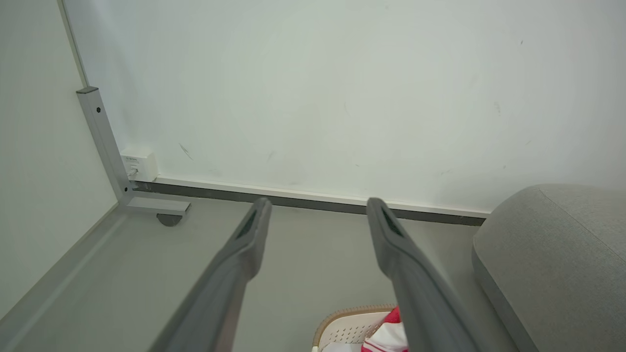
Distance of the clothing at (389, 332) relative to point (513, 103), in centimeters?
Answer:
69.5 centimeters
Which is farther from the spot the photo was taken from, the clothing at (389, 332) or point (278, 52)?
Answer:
point (278, 52)
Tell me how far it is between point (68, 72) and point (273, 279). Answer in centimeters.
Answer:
63.4 centimeters
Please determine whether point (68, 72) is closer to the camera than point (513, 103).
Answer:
yes
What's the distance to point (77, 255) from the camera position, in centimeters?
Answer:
54.5 centimeters
